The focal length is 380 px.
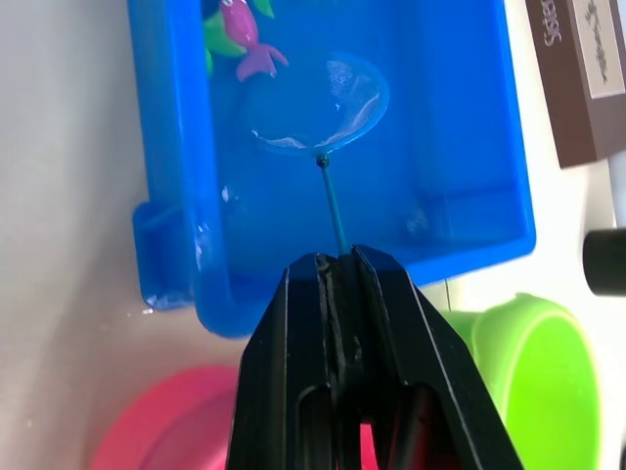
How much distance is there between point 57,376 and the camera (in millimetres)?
151

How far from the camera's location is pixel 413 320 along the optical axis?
0.205 feet

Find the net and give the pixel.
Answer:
(318, 104)

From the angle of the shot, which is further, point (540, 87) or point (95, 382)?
point (540, 87)

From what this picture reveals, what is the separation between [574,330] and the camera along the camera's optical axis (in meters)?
0.198

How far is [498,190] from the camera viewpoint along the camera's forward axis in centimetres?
22.0

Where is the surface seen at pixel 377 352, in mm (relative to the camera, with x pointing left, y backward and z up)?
(-11, -64, -20)

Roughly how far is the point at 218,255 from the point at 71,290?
3.42 inches

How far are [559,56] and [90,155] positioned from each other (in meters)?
0.480

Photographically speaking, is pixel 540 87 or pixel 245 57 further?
pixel 540 87

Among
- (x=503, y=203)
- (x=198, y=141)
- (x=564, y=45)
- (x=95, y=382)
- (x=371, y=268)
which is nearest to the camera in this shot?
(x=371, y=268)

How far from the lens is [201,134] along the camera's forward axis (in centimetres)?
11.0

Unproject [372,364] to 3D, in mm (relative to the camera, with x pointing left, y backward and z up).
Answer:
(-10, -64, -22)

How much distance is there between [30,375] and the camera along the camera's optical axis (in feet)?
0.480

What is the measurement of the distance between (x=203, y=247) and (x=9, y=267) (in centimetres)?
9.4

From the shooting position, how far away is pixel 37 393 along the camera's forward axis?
0.147 m

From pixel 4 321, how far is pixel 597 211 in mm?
594

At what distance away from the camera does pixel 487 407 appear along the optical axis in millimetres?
57
